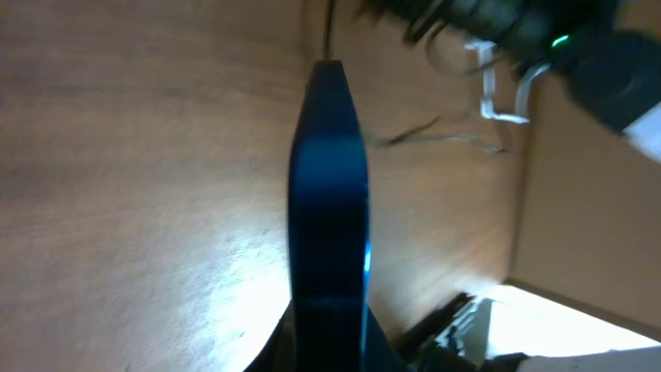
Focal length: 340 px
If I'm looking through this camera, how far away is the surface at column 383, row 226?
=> 39.0 cm
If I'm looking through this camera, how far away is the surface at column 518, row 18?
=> 26.0 cm
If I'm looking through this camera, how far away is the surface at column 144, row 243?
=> 20.1 cm
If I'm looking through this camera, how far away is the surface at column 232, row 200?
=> 24.1 cm
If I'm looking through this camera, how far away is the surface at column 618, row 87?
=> 23.4 cm
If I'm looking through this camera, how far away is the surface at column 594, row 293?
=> 81.9 cm
